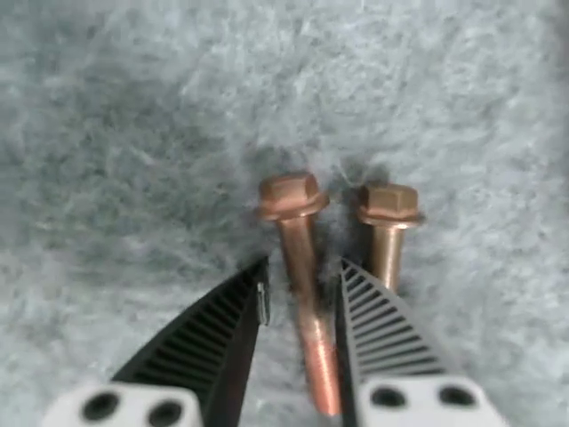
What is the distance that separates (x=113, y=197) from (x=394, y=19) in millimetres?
93

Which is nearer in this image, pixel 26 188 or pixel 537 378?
pixel 26 188

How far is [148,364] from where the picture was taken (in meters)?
0.085

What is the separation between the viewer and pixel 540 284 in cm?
12.8

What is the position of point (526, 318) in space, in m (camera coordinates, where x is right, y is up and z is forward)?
(0.078, -0.034, 0.129)

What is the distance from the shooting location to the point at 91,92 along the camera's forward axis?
108 mm

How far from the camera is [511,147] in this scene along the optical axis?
12.1cm

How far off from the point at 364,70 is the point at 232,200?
5.3 cm

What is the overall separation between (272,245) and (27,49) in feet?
0.276

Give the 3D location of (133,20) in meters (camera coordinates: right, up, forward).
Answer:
(-0.040, 0.051, 0.106)

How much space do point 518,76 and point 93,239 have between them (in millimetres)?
132

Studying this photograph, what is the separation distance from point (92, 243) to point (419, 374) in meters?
0.091

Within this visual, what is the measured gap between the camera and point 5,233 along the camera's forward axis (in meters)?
0.111

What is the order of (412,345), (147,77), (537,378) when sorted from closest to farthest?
(412,345)
(147,77)
(537,378)

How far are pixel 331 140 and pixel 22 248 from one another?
3.63 inches

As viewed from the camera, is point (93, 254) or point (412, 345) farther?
point (93, 254)

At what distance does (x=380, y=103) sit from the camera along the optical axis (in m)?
0.115

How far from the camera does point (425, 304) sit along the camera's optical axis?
4.95 inches

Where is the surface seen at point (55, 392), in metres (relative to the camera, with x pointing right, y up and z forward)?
(-0.068, -0.054, 0.120)

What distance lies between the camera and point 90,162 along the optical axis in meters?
0.110

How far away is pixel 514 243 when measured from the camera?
12.5 cm

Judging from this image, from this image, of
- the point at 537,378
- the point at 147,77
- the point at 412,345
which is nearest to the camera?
the point at 412,345

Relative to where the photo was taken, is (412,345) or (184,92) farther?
(184,92)
